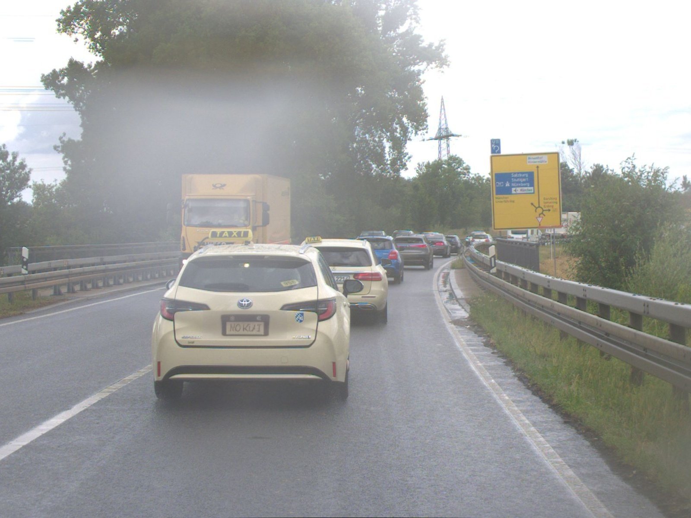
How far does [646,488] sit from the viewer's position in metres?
8.82

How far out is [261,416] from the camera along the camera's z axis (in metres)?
12.5

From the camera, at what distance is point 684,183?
91.1 feet

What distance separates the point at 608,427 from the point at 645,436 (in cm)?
52

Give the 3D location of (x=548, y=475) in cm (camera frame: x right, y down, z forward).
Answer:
(129, 137, 941)

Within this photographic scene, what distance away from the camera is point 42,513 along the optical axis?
26.8 feet

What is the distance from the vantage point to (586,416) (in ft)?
39.8

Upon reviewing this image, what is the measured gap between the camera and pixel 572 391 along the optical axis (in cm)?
1348

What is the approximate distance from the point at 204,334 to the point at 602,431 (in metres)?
3.45

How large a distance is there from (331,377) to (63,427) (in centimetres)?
226

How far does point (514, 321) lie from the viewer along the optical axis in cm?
2383

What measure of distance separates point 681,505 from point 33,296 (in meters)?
26.2

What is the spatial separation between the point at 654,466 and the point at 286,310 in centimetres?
418

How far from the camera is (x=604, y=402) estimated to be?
12.6 m

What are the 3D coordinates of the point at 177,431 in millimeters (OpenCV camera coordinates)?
(-1308, 1329, 11497)

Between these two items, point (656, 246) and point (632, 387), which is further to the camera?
point (656, 246)

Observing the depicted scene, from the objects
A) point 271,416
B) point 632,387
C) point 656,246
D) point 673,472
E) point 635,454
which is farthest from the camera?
point 656,246

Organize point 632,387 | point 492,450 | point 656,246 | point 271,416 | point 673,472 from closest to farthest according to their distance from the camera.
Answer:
point 673,472
point 492,450
point 271,416
point 632,387
point 656,246

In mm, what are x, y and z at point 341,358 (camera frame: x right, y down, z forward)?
(-34, 831, 12502)

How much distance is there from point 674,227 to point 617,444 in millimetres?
17621

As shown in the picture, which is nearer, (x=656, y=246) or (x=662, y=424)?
(x=662, y=424)

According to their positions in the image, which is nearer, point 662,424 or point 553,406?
point 662,424

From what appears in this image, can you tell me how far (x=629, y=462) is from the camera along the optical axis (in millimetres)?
9733
